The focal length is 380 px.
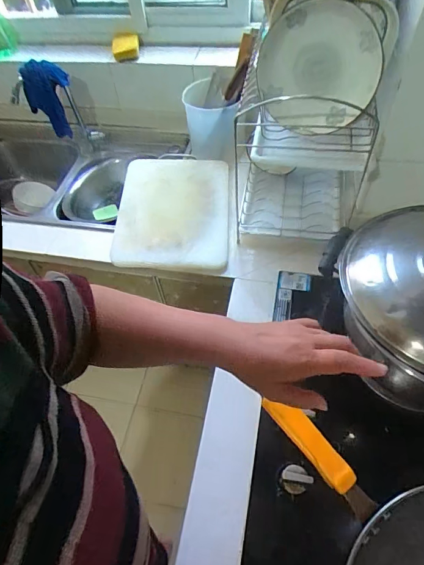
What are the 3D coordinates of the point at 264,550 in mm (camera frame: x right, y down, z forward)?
(77, 396, 564)

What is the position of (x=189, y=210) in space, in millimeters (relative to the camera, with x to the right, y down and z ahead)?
(-55, -175, 924)

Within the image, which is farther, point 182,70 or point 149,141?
point 149,141

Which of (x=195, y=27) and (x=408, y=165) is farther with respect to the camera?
(x=195, y=27)

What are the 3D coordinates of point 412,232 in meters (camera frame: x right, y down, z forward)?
(0.307, -0.077, 0.587)

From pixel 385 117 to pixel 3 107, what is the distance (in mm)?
1057

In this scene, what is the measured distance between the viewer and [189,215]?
91.6 centimetres

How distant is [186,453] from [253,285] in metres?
0.81

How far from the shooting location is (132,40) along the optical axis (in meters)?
1.03

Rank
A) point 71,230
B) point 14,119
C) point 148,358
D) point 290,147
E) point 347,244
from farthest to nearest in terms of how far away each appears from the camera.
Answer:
point 14,119 → point 71,230 → point 290,147 → point 347,244 → point 148,358

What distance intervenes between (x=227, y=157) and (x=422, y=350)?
0.81 m

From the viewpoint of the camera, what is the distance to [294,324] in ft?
1.32

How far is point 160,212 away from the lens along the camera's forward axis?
920 millimetres

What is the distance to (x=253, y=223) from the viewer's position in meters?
0.89

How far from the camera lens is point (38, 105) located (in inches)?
43.80

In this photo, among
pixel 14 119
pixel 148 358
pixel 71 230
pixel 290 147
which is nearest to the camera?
pixel 148 358

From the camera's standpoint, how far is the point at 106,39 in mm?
1043

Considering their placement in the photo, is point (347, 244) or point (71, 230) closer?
point (347, 244)

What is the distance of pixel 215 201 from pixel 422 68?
0.49 metres

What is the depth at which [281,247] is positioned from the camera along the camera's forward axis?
34.47 inches

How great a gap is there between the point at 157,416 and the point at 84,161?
937mm

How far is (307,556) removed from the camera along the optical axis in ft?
1.78

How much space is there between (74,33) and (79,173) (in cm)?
36.5
